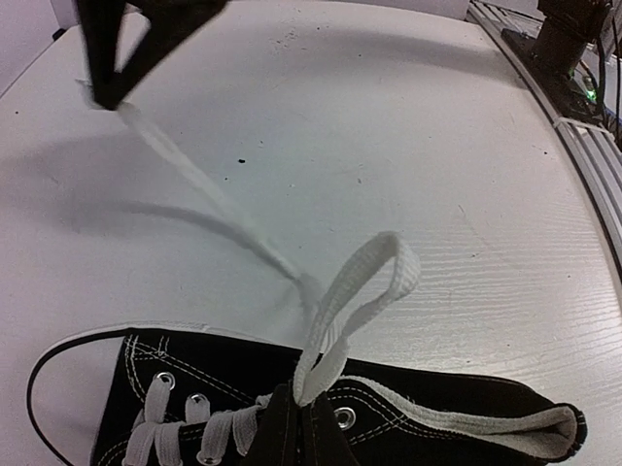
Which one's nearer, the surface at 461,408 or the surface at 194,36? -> The surface at 461,408 is nearer the lens.
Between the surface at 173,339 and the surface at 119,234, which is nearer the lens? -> The closer one is the surface at 173,339.
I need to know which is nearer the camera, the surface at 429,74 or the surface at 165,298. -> The surface at 165,298 is the nearer one.
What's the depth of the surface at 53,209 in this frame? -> 20.7cm or so.
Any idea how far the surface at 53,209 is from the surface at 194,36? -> About 26.9cm apart.
